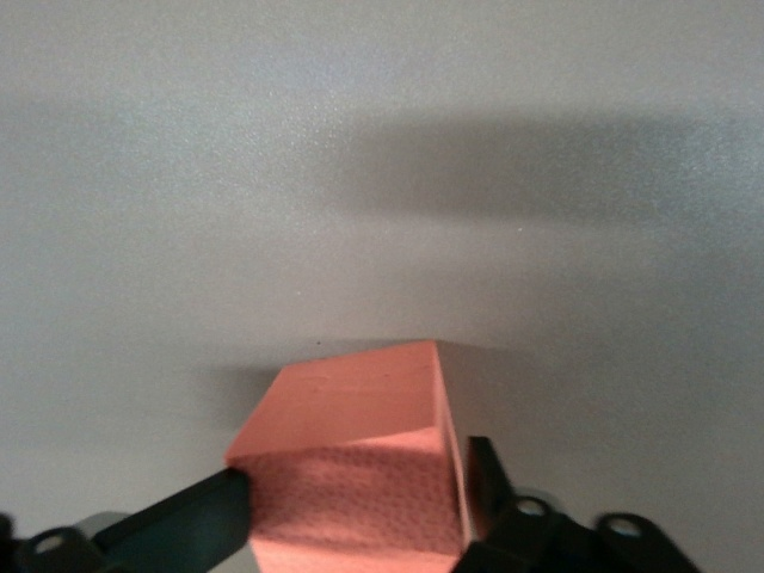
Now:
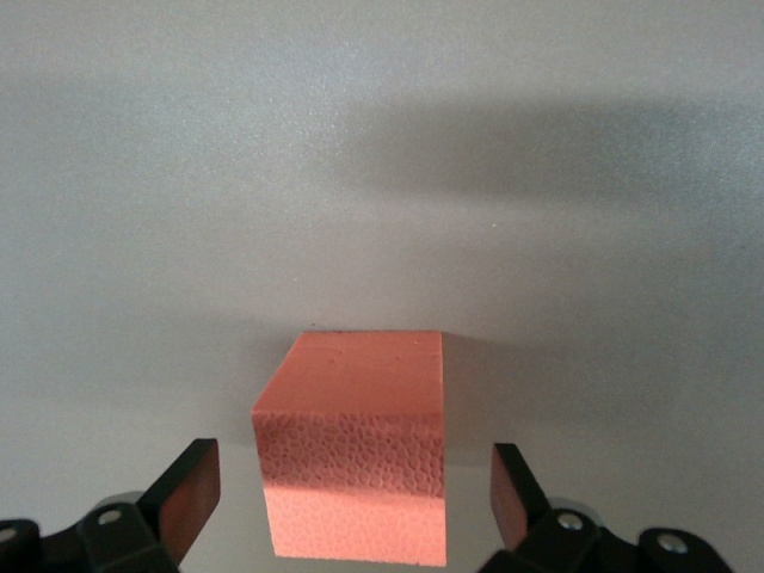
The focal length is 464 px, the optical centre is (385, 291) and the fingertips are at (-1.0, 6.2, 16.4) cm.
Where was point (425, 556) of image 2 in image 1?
out of view
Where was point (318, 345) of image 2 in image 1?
[302, 375]
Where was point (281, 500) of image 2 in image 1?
[274, 559]
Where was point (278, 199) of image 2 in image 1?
[269, 219]
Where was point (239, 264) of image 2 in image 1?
[228, 287]
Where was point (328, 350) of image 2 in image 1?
[312, 379]
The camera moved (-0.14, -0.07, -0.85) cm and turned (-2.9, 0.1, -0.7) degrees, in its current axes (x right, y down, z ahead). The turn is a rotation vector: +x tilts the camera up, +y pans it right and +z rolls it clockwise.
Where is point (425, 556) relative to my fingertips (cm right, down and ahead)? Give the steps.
Same point in image 1: out of view, so can't triangulate
Depth by eye ≈ 15.1 cm
Right of the camera = (x − centre x) × depth ÷ focal length = (425 − 385) × 15.1 ÷ 464 = 1.3 cm
Down from the camera = (y − centre y) × depth ÷ focal length = (556 − 291) × 15.1 ÷ 464 = 8.6 cm
From the fingertips = (right, down, depth) − fingertips = (1.3, 8.6, 15.1) − (-1.0, 6.2, 16.4) = (2.3, 2.4, -1.3) cm
If I closed now, would that point be between the fingertips? no
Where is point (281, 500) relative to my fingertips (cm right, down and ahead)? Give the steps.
Same point in image 1: (274, 559)
Lens distortion: too large to triangulate
Depth by eye ≈ 15.1 cm
Right of the camera = (x − centre x) × depth ÷ focal length = (281 − 385) × 15.1 ÷ 464 = -3.4 cm
Down from the camera = (y − centre y) × depth ÷ focal length = (500 − 291) × 15.1 ÷ 464 = 6.8 cm
From the fingertips = (right, down, depth) − fingertips = (-3.4, 6.8, 15.1) − (-1.0, 6.2, 16.4) = (-2.4, 0.6, -1.3) cm
If I closed now, would that point be between the fingertips? maybe
